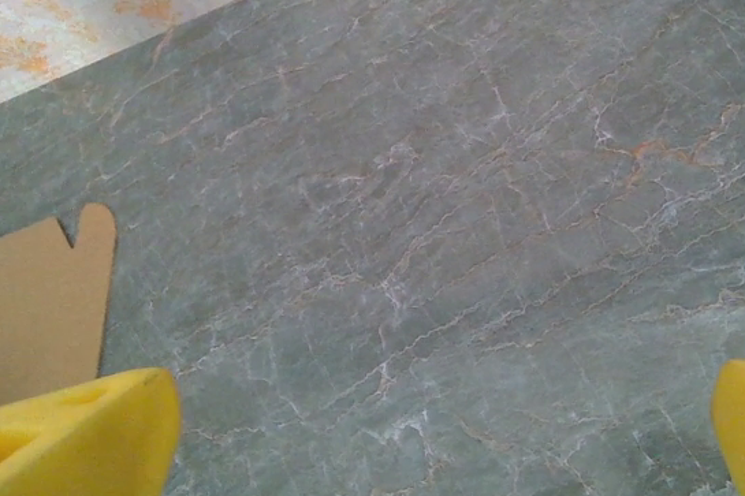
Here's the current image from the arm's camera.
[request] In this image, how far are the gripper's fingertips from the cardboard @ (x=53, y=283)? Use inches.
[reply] Measured at the fingertips, my distance to the cardboard is 16.2 inches.
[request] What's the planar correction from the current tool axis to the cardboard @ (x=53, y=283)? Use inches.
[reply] To line the gripper up with the cardboard @ (x=53, y=283) in its own frame, it should move 11.2 inches to the left and 6.4 inches down.
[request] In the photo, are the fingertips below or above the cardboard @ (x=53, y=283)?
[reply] In the photo, the fingertips are below the cardboard @ (x=53, y=283).
